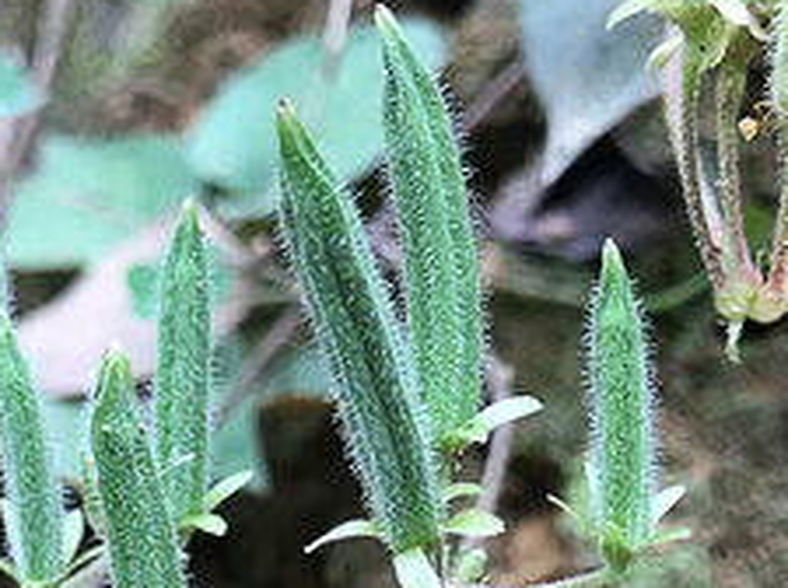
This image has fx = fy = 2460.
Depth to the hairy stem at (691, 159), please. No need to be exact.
9 centimeters
